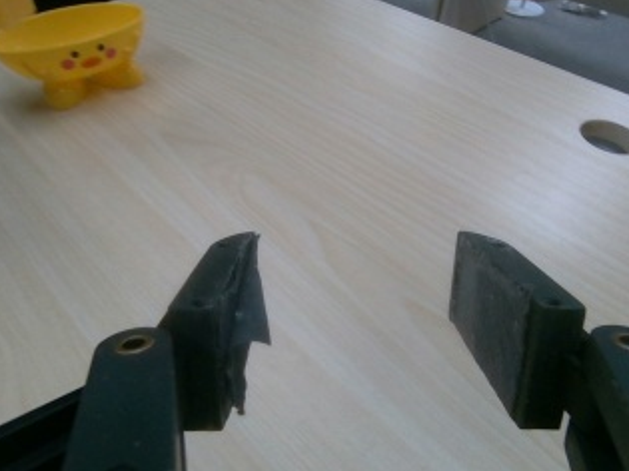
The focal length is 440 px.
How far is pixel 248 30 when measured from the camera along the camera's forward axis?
0.477 metres

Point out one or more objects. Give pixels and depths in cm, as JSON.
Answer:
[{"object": "bowl", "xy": [74, 46], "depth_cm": 34.2}]

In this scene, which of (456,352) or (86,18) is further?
(86,18)

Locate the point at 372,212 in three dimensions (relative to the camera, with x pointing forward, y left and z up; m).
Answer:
(0.301, -0.040, 0.016)

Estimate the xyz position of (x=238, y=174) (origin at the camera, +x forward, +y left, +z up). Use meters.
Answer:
(0.323, 0.056, 0.045)

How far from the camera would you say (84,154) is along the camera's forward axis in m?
0.335

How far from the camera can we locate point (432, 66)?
1.430ft

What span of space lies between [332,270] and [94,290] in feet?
0.464

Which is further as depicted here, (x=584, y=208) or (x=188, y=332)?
(x=584, y=208)

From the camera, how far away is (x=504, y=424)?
0.690 ft

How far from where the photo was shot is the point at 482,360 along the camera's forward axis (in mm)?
89

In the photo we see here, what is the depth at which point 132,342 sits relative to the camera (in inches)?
2.72

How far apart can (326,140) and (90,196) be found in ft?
0.593

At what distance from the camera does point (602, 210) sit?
0.307 m

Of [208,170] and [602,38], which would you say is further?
[602,38]

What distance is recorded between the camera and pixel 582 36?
2.055 metres

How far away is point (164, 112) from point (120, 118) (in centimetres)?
3.6

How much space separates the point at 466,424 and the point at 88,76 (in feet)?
1.323
